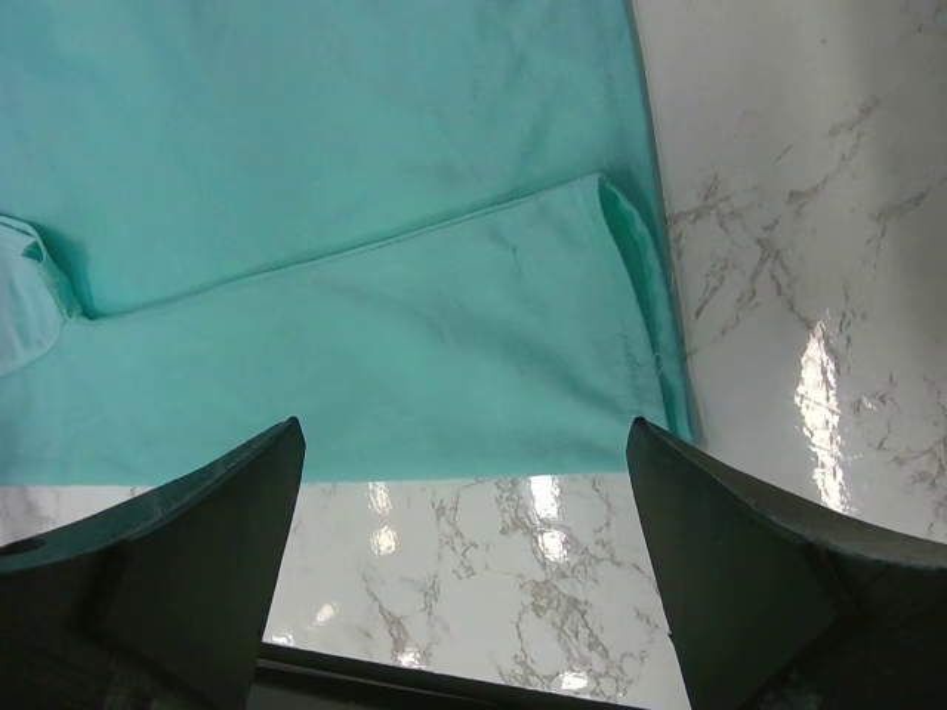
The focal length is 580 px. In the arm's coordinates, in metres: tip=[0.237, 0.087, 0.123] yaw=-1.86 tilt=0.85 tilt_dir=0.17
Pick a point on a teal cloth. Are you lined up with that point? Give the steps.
Teal cloth: at (196, 148)
Where the gripper would land if lowered straight down: (581, 375)
Gap right in the image ≈ -0.222 m
Gap up in the image ≈ 0.116 m
Image right, in the arm's axes = (cos(yaw), sin(yaw)) = (cos(-1.86), sin(-1.86)) = (-0.285, -0.958)
Image up, in the arm's axes = (-sin(yaw), cos(yaw)) = (0.958, -0.285)
Move = gap right * image right + gap up * image up = -0.222 * (-0.285, -0.958) + 0.116 * (0.958, -0.285) = (0.174, 0.180) m
New position = tip + move = (0.237, 0.087) + (0.174, 0.180) = (0.411, 0.267) m
Length of the move = sqrt(0.174^2 + 0.180^2) = 0.250 m
Lined up (within 0.02 m)? 0.250 >= 0.02, so no
